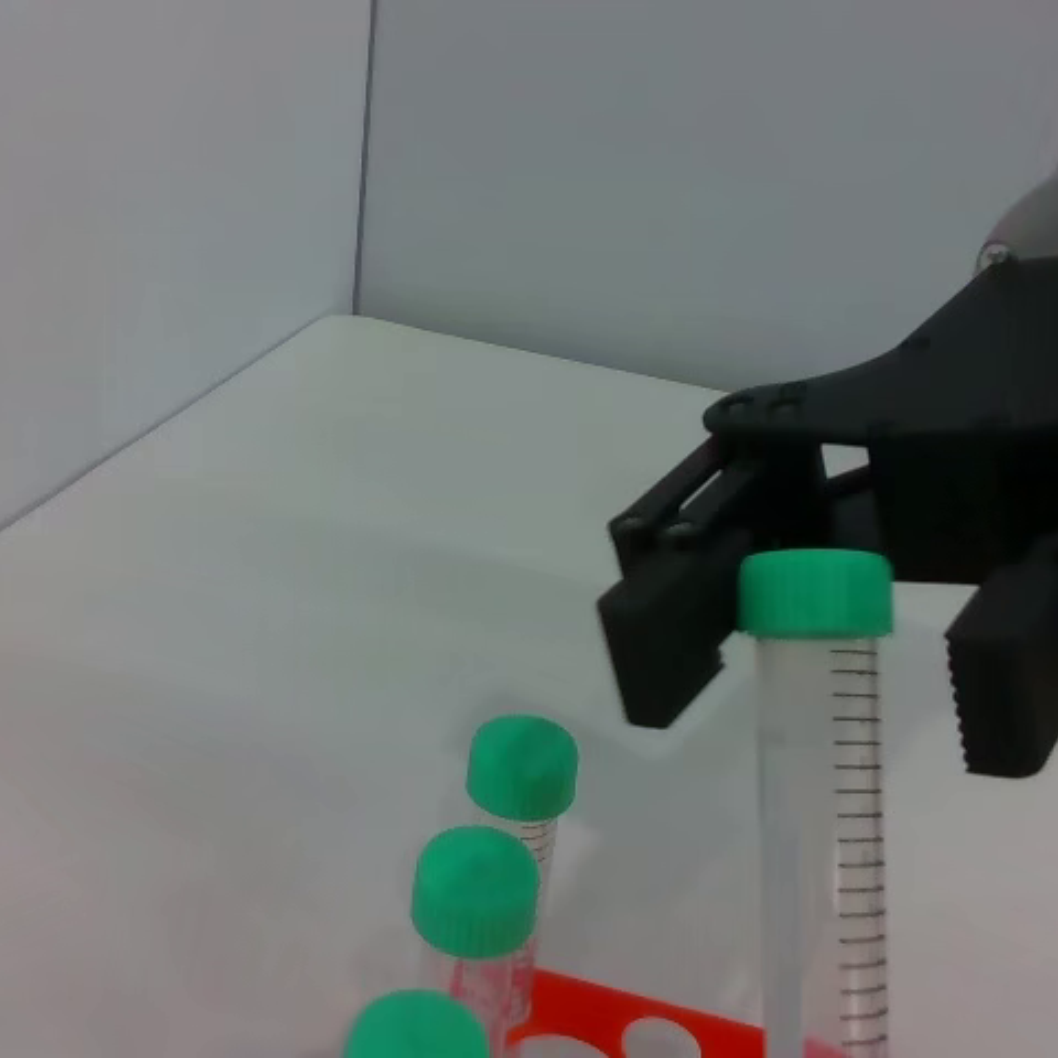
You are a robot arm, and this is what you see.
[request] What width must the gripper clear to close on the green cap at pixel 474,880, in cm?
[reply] 2.0 cm or so.
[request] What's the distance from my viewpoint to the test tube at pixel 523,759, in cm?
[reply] Approximately 25.1 cm.
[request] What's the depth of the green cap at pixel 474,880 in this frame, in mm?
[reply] About 219 mm.
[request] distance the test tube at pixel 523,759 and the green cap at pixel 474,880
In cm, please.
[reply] Straight line: 3.6 cm.
